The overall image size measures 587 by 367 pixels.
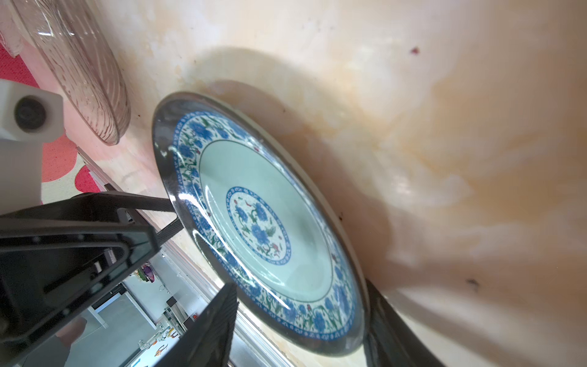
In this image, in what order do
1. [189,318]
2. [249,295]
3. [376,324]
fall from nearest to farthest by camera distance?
[376,324]
[249,295]
[189,318]

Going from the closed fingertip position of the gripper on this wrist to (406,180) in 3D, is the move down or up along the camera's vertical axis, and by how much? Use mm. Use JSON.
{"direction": "up", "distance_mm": 49}

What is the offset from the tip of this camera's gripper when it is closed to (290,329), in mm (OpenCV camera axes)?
(-3, 43, 39)

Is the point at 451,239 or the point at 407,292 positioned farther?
the point at 407,292

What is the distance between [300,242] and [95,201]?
17.4 centimetres

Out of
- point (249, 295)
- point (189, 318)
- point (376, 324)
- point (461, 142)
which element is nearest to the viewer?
point (461, 142)

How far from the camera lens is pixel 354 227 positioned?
0.274 feet

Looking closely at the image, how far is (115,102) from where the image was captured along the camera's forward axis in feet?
0.488

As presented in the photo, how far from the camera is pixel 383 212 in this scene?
0.237ft

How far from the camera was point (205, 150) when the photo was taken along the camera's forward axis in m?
0.113

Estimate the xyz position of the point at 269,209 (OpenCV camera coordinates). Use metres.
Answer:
(-0.014, 0.017, 0.109)

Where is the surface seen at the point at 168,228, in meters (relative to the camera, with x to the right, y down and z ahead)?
(-0.107, 0.042, 0.172)

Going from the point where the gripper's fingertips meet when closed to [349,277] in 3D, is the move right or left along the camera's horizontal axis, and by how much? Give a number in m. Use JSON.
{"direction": "right", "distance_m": 0.020}

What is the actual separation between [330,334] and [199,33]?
0.478 feet

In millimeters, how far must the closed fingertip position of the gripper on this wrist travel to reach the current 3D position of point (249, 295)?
80

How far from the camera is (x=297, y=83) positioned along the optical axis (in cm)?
6.8

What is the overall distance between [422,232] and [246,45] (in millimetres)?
85

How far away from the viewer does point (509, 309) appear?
6.1 cm

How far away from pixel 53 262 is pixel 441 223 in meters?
0.217

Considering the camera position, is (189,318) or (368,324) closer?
(368,324)

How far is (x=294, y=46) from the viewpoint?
0.206 feet

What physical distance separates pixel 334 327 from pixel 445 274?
0.199 ft

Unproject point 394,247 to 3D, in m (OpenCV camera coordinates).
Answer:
(0.036, 0.025, 0.076)

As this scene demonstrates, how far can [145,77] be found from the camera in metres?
0.132

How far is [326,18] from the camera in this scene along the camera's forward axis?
0.054 meters

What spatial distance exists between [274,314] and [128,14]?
0.625 feet

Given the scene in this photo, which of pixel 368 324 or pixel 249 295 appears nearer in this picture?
pixel 368 324
